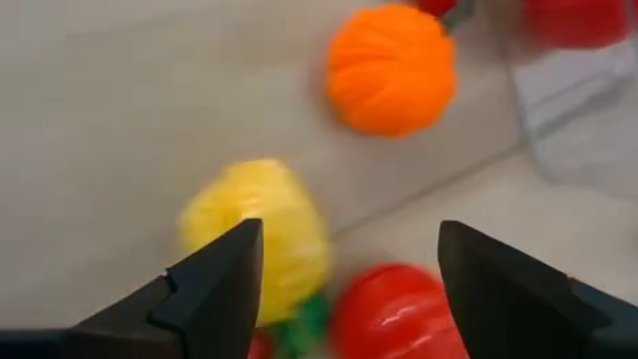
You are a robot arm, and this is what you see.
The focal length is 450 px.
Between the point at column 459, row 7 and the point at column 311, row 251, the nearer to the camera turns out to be the point at column 311, row 251.
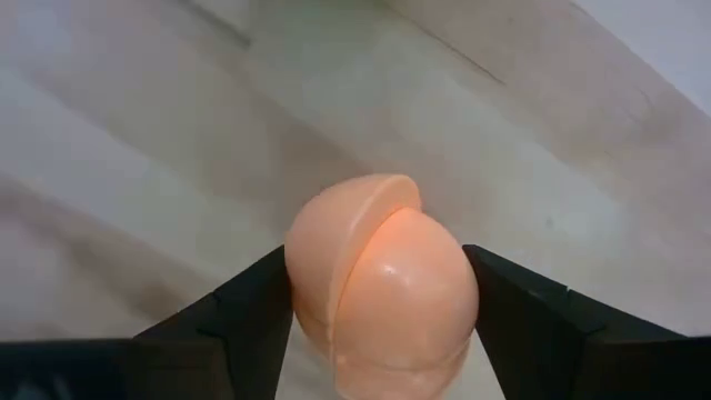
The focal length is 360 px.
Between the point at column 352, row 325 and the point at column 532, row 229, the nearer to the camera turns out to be the point at column 352, row 325.
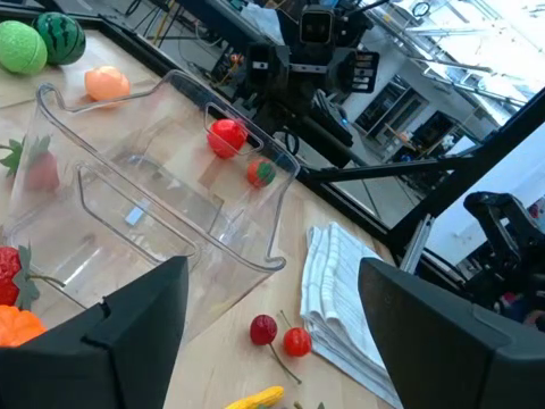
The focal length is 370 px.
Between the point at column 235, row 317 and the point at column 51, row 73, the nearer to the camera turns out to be the point at column 235, row 317.
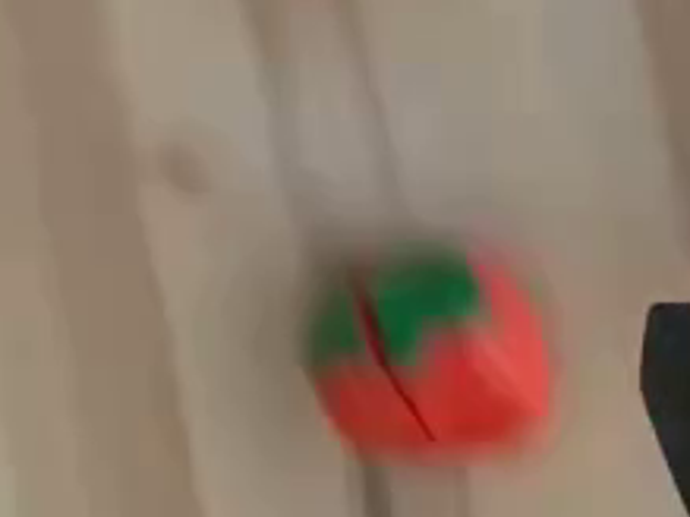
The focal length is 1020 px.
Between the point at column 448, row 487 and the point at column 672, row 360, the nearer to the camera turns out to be the point at column 672, row 360.
